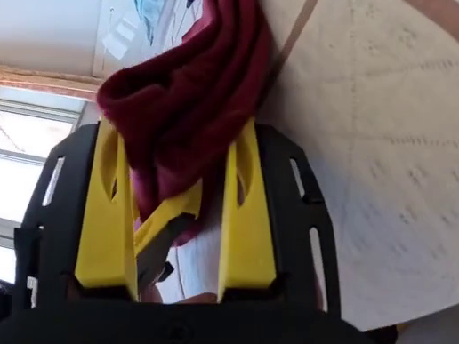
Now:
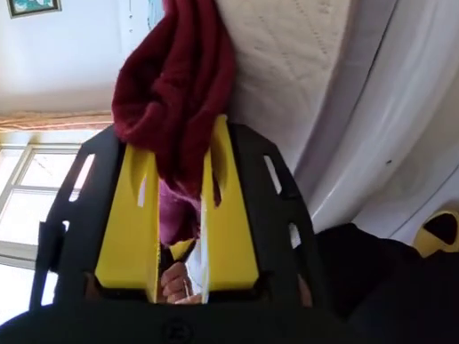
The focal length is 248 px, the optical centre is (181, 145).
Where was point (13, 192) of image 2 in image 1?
out of view
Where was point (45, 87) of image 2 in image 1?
[10, 38]
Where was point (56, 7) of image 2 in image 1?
out of view
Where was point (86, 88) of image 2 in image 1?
[53, 46]
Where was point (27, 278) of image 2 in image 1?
out of view
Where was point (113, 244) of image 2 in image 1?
moved
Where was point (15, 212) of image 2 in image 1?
out of view
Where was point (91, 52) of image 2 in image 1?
[66, 10]
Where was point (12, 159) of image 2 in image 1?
out of view
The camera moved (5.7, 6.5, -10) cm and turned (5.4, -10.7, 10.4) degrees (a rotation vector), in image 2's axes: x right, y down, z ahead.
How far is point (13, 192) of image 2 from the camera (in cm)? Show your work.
Match in image 1: out of view, so can't triangulate
Depth by eye ≈ 214.2 cm
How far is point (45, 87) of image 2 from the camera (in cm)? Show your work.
Match in image 1: (10, 38)
Lens distortion: too large to triangulate
Depth by eye ≈ 233.4 cm
